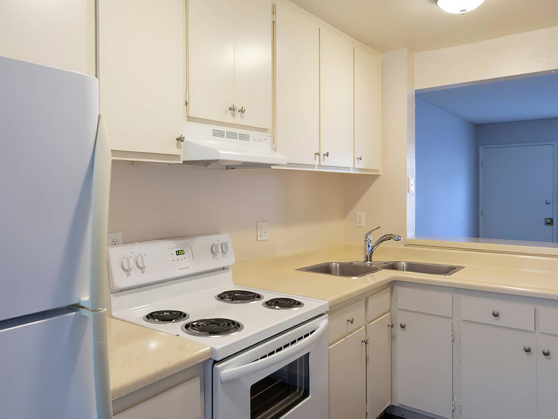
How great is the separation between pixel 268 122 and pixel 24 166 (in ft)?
5.00

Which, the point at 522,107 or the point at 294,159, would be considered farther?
the point at 522,107

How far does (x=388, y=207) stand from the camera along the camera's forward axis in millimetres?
3326

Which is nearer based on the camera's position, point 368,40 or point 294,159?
point 294,159

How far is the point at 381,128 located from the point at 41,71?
2.87m

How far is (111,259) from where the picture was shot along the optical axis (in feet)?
5.42

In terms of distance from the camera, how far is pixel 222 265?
2.14m

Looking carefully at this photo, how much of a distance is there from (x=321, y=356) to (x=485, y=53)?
7.84ft

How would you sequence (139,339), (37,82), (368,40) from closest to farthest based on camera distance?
(37,82) < (139,339) < (368,40)

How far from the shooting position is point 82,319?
815 millimetres

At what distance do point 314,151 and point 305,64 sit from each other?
19.0 inches

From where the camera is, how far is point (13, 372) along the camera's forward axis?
72cm

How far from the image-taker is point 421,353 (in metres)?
2.61

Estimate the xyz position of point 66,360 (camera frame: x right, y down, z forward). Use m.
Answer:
(-0.39, 0.27, 0.79)

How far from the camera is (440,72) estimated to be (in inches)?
128

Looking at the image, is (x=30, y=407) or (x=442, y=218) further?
(x=442, y=218)

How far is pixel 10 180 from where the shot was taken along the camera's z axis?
707 millimetres

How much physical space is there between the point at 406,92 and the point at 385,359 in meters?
1.84

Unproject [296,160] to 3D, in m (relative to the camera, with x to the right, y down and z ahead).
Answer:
(0.09, -0.27, 2.37)

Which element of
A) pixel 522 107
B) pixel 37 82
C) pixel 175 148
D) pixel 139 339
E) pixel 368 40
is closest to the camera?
pixel 37 82

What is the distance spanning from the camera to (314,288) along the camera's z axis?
2.18 m

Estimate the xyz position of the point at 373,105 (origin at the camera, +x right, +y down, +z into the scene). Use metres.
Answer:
(0.66, -0.74, 3.19)

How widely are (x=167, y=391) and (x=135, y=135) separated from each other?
0.83m
